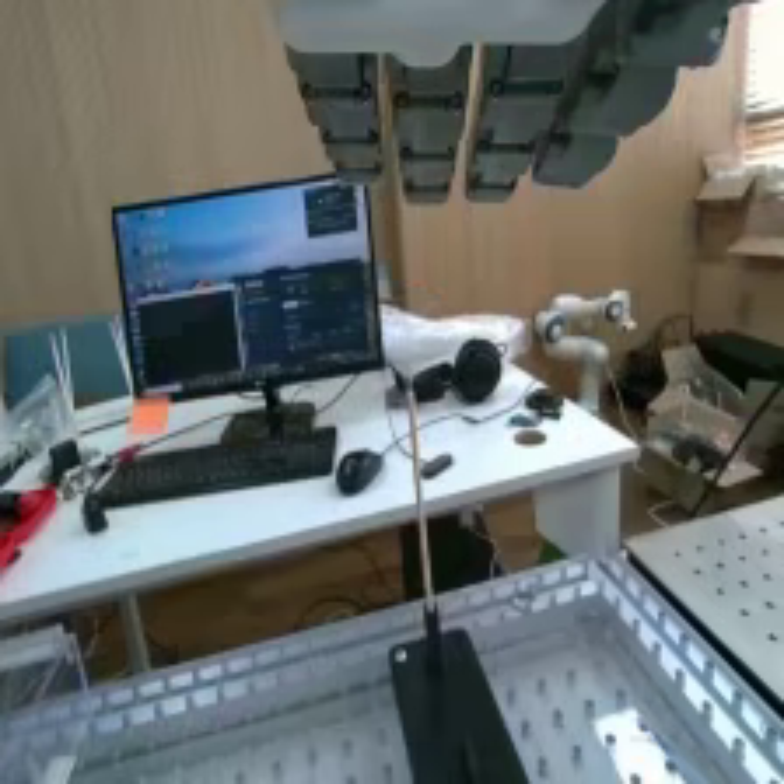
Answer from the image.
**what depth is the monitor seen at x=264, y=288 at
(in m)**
1.018 metres

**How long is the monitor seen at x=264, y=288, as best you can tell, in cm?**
53.5 centimetres

